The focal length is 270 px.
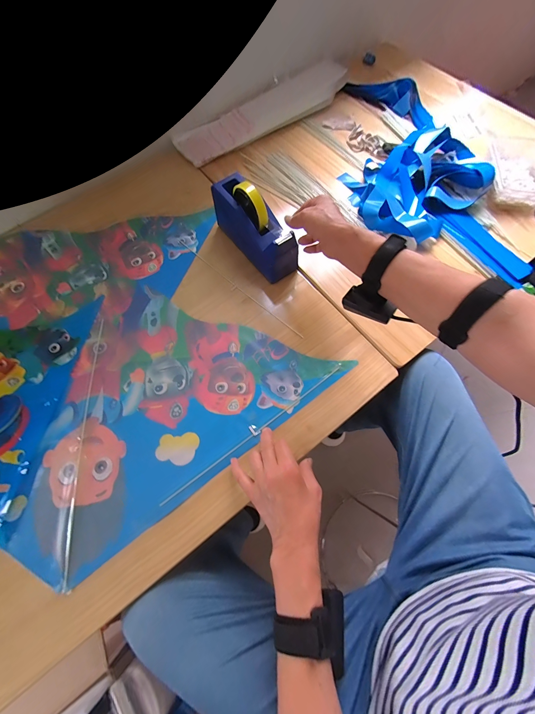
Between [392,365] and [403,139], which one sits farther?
[403,139]

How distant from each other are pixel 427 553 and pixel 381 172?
75.3 centimetres

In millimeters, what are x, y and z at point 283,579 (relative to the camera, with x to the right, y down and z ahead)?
(18, 247, 295)

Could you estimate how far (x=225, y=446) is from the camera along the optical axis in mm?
426

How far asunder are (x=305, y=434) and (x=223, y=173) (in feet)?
2.087

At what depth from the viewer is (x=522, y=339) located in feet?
0.734

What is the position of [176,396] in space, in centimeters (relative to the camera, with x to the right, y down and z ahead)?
(-15.9, 6.9, 46.2)

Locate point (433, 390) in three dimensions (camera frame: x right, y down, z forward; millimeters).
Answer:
(277, 57, 444)

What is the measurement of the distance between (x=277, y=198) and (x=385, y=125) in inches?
14.88

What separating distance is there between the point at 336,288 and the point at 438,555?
44.7 centimetres

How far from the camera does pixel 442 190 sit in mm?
592

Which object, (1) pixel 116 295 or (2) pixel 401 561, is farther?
(1) pixel 116 295

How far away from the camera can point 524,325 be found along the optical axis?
22.5 centimetres

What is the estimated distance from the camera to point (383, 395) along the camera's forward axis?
536mm

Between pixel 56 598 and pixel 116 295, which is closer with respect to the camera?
pixel 56 598

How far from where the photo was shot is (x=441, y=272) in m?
0.276

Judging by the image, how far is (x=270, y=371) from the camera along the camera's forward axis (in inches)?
18.64

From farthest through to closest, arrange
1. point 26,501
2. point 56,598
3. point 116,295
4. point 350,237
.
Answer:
point 116,295 > point 26,501 > point 56,598 > point 350,237

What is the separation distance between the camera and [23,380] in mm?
477

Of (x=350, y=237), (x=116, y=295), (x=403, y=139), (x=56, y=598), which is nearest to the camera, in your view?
(x=350, y=237)

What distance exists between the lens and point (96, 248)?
1.889 feet

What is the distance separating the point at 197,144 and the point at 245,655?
3.203ft
